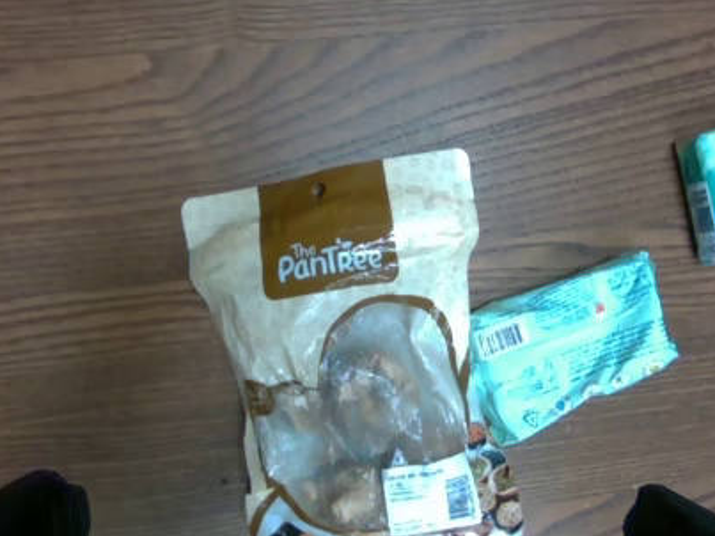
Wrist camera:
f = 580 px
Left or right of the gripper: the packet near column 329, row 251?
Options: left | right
left
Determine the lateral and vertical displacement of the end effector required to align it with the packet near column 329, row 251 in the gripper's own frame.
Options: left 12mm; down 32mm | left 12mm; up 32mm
left 12mm; down 32mm
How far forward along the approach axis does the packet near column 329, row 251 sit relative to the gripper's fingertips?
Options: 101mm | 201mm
201mm
